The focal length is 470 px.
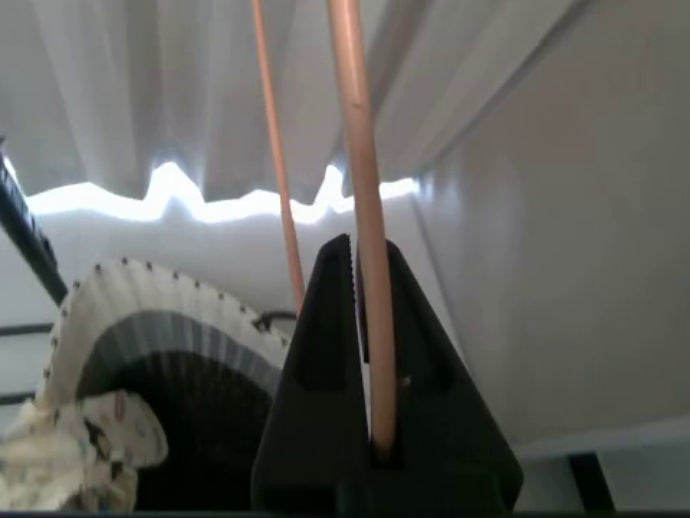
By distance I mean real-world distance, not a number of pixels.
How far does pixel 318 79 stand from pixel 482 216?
0.551 metres

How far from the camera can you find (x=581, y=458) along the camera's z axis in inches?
47.62

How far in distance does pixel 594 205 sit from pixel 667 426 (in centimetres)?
42.1

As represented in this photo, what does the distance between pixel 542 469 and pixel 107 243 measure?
1.226 meters

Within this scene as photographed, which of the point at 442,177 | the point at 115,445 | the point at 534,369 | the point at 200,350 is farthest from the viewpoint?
the point at 442,177

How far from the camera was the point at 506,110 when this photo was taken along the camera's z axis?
113.8 centimetres

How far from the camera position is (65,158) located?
3.162 feet

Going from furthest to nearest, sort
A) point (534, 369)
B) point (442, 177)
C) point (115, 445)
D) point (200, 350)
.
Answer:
point (442, 177) > point (534, 369) > point (200, 350) > point (115, 445)

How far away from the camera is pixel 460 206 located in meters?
1.276

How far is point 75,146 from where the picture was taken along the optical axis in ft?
3.067

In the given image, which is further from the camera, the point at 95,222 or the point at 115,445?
the point at 95,222

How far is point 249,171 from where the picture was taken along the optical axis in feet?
3.645

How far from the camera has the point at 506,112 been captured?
1138mm

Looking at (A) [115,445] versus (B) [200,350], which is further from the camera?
(B) [200,350]

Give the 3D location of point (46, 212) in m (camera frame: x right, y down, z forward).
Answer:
(-0.707, -0.111, 1.050)

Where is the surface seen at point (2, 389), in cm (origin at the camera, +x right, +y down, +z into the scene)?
(-69.5, 26.4, 88.9)

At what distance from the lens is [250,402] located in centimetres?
91.2

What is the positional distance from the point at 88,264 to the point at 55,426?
0.662m

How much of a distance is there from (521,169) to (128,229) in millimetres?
948

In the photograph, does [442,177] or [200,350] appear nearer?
[200,350]

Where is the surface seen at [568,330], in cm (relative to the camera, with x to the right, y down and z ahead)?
(46.7, 14.9, 99.8)

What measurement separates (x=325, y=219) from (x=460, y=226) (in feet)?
1.209

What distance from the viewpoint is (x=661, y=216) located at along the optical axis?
0.842m
